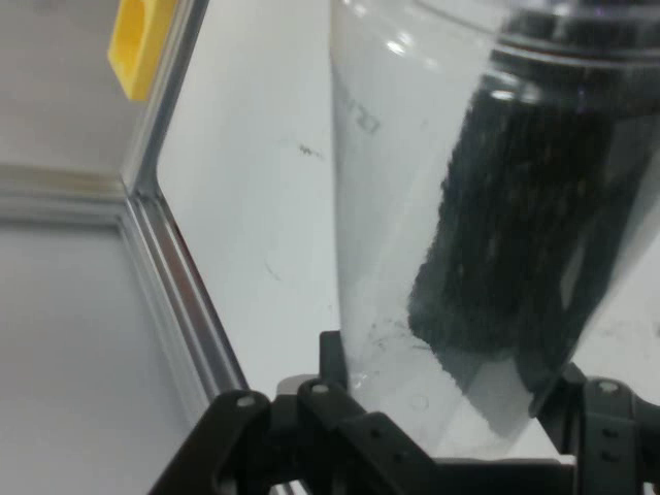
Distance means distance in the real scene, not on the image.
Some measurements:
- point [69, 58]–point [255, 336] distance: 93.4 centimeters
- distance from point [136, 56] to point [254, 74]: 36.0 centimeters
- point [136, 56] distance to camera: 88.4 centimeters
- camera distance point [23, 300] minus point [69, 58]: -48.3 centimeters
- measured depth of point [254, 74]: 60.2 centimeters
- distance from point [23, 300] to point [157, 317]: 16.3 centimeters
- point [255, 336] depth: 58.7 centimeters
